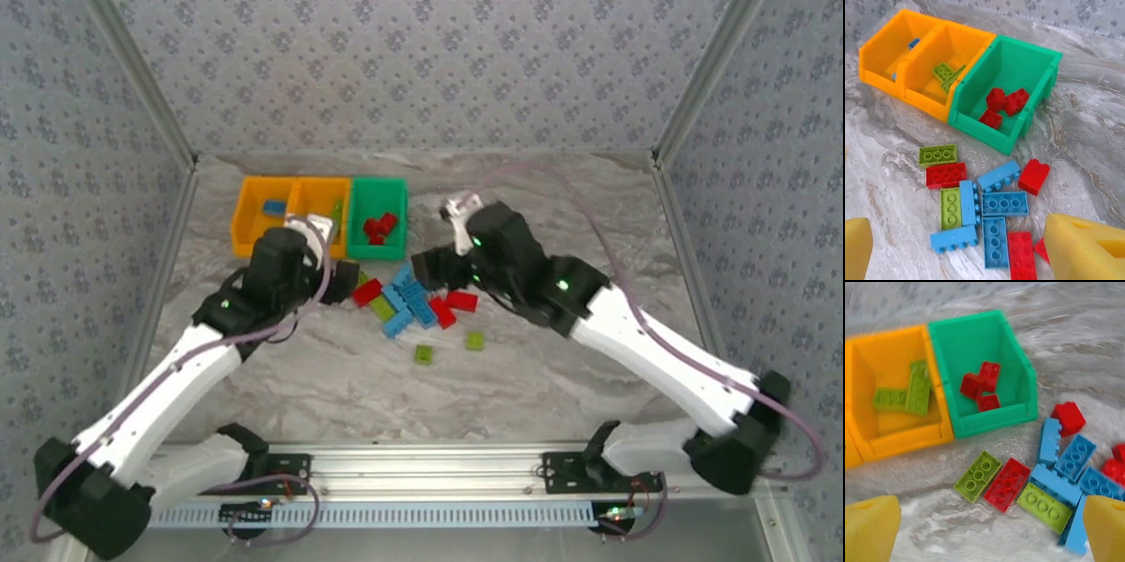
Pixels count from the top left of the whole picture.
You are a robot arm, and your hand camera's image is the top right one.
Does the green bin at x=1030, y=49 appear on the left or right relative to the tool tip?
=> right
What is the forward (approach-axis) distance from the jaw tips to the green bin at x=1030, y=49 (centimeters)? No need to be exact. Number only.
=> 37
